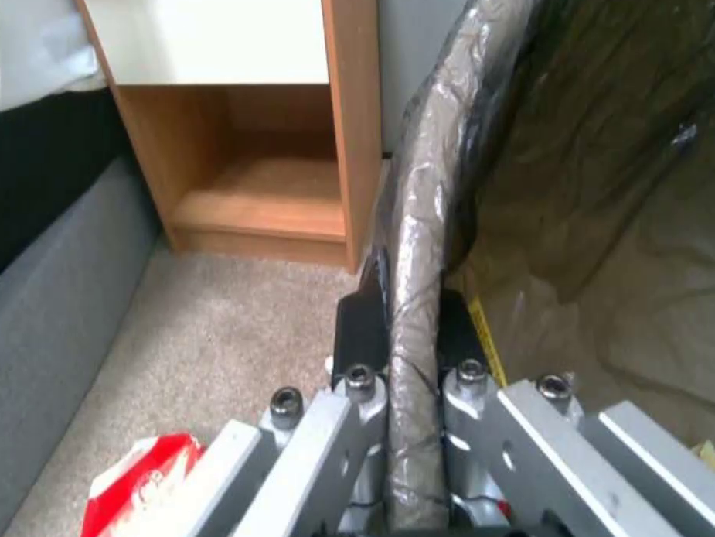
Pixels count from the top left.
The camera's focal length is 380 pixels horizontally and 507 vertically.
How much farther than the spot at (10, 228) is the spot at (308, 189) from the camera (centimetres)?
Approximately 28.9 cm
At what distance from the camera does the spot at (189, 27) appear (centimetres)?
Approximately 52.8 cm
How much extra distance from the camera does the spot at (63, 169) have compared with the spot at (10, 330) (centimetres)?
Approximately 7.6 cm
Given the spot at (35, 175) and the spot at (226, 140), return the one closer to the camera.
The spot at (35, 175)
